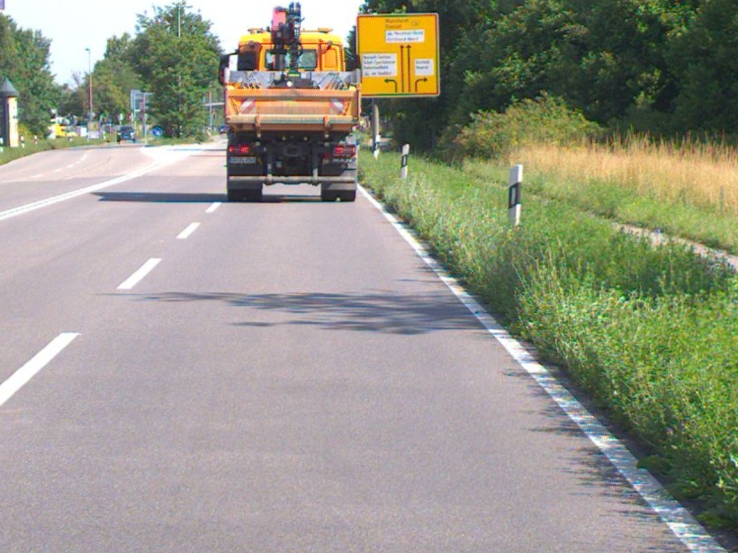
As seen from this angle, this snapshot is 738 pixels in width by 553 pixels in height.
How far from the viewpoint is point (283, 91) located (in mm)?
56723

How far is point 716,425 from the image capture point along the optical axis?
12402mm

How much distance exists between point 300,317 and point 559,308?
3032 mm

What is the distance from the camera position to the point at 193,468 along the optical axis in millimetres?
13557

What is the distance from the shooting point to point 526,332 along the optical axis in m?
22.2

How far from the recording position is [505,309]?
25.0 m

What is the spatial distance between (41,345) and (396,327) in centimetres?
313

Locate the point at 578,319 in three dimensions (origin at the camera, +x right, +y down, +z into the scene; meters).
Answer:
(1.40, 0.29, 20.70)

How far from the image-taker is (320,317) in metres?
24.0

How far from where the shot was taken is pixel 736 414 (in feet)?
41.5

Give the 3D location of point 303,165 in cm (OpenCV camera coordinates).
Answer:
(-123, -206, 5763)

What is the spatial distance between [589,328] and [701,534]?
6.82 m

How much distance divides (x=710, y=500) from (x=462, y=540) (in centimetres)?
129

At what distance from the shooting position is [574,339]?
65.5ft

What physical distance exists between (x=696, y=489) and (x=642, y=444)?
1.96 meters

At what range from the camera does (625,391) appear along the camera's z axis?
16396 millimetres

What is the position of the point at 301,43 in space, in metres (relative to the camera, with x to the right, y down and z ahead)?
(-1.37, -4.69, 62.24)
